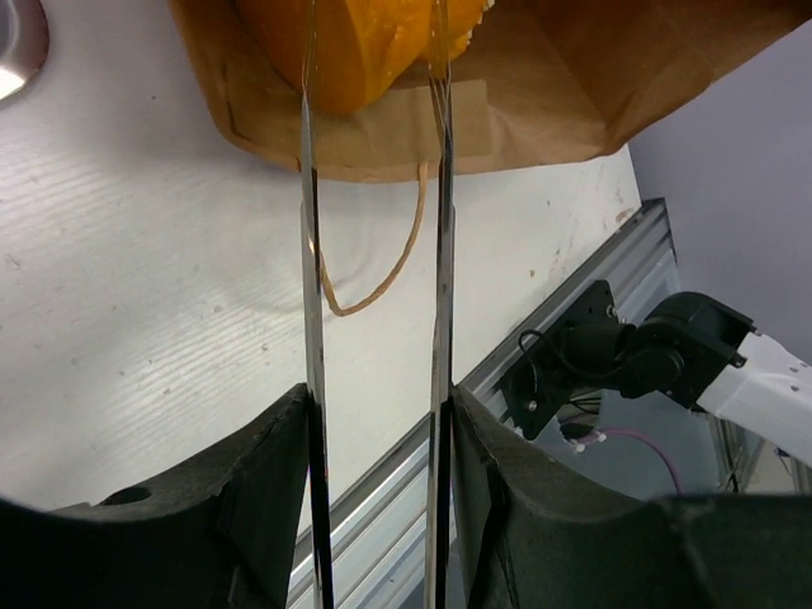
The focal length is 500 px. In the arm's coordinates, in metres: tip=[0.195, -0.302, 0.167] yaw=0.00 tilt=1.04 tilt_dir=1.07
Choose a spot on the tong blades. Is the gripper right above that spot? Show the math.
Tong blades: at (308, 254)
Spot straight below the gripper: (207, 355)
Error right in the image ~ 0.058 m
Error up in the image ~ 0.060 m
Image right, in the arm's axes = (cos(yaw), sin(yaw)) = (cos(0.00), sin(0.00)) = (1.000, 0.000)
Image up, in the arm's axes = (-sin(yaw), cos(yaw)) = (0.000, 1.000)
Move = error right * image right + error up * image up = 0.058 * (1.000, 0.000) + 0.060 * (0.000, 1.000) = (0.058, 0.060) m
New position = tip + move = (0.195, -0.302) + (0.058, 0.060) = (0.253, -0.242) m
Length of the move = sqrt(0.058**2 + 0.060**2) = 0.083 m
Lined up (within 0.02 m)? 0.083 >= 0.02, so no
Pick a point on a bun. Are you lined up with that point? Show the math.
Bun: at (368, 45)
Spot straight below the gripper: (207, 355)
Error right in the image ~ 0.030 m
Error up in the image ~ 0.138 m
Image right, in the arm's axes = (cos(yaw), sin(yaw)) = (cos(0.00), sin(0.00)) = (1.000, 0.000)
Image up, in the arm's axes = (-sin(yaw), cos(yaw)) = (0.000, 1.000)
Move = error right * image right + error up * image up = 0.030 * (1.000, 0.000) + 0.138 * (0.000, 1.000) = (0.030, 0.138) m
New position = tip + move = (0.195, -0.302) + (0.030, 0.138) = (0.225, -0.164) m
Length of the move = sqrt(0.030**2 + 0.138**2) = 0.141 m
Lined up (within 0.02 m)? 0.141 >= 0.02, so no
